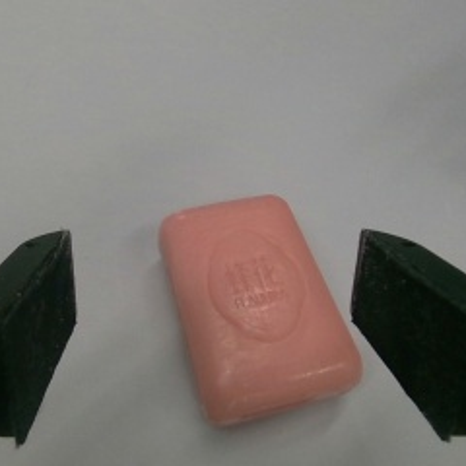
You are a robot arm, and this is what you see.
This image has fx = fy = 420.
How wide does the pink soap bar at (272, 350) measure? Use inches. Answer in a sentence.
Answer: The estimated width of the pink soap bar at (272, 350) is 2.0 inches.
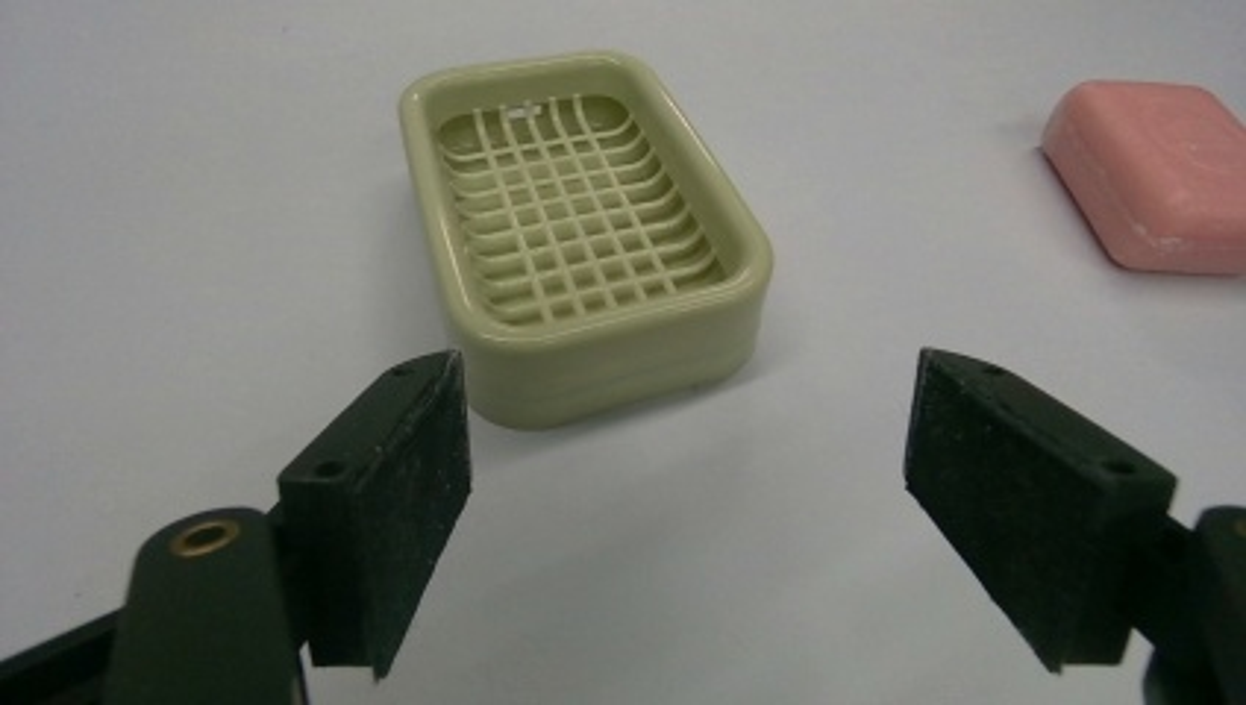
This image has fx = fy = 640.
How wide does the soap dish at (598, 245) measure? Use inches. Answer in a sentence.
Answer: The estimated width of the soap dish at (598, 245) is 3.3 inches.
